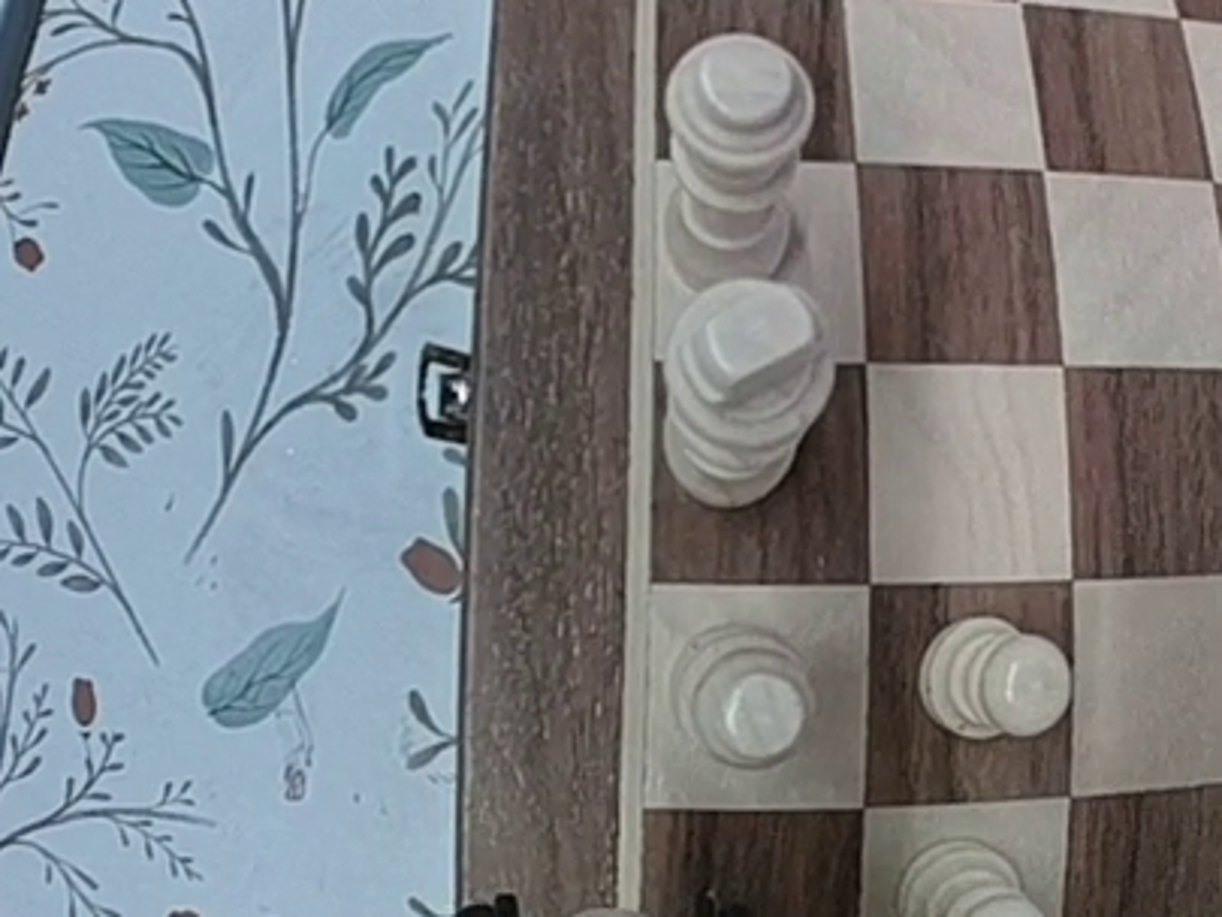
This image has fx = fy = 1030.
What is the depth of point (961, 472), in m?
0.14
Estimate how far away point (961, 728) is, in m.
0.12
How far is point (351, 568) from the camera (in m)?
0.17
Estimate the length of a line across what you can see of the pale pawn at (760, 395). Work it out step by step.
Actual size ≈ 1.5 cm
Endpoints: (668, 395), (828, 395)
Size in pixels = 828 - 668 = 160 px
